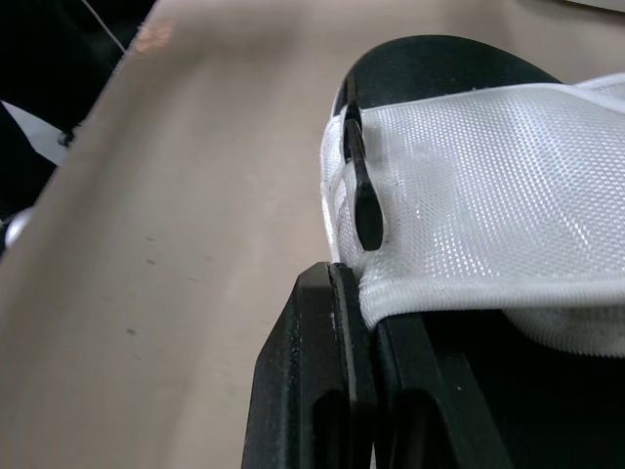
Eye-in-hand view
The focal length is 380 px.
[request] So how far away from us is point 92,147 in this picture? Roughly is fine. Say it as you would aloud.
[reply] twenty centimetres
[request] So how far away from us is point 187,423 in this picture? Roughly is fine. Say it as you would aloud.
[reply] twelve centimetres
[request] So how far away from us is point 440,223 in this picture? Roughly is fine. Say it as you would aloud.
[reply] eight centimetres
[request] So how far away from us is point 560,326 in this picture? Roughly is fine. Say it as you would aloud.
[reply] seven centimetres
